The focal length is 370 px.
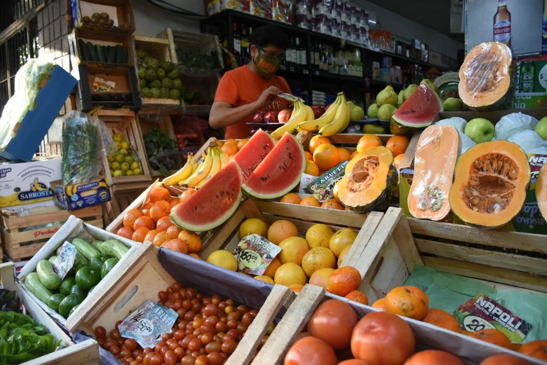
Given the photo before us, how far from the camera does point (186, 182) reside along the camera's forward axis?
2.26 m

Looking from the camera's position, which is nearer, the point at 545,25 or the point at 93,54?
the point at 545,25

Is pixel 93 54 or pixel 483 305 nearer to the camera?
pixel 483 305

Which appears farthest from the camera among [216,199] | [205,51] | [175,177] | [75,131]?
[205,51]

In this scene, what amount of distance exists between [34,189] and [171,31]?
2.21m

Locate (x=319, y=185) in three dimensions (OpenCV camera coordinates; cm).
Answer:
(22, 1, 179)

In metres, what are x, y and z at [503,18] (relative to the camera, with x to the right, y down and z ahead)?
(1.32, -0.94, 2.15)

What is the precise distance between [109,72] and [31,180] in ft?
4.71

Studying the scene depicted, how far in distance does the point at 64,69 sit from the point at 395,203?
343 cm

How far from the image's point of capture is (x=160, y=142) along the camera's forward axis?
415cm

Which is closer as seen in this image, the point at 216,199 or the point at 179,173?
the point at 216,199

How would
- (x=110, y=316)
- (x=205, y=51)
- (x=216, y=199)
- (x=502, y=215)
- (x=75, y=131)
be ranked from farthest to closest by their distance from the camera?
(x=205, y=51), (x=75, y=131), (x=216, y=199), (x=110, y=316), (x=502, y=215)

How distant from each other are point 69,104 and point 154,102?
0.98 metres

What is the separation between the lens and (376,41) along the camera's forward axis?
22.2ft

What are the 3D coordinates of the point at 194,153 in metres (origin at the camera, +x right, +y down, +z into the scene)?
(-0.92, -0.34, 4.34)

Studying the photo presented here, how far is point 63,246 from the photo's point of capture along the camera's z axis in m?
1.82

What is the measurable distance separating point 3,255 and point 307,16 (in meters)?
4.65

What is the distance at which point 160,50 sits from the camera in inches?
169

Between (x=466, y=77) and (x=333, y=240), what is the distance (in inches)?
39.1

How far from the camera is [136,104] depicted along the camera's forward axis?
3900 millimetres

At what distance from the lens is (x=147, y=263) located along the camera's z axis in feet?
5.01

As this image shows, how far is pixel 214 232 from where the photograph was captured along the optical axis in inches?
68.6

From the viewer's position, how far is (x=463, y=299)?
1182 mm
